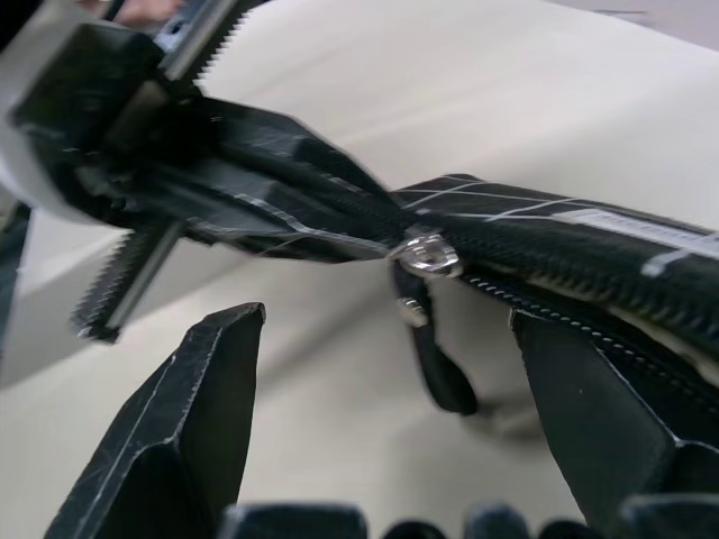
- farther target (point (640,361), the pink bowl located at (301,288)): not in the image
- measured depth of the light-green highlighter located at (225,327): no light-green highlighter in this image
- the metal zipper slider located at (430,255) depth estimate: 3.5 in
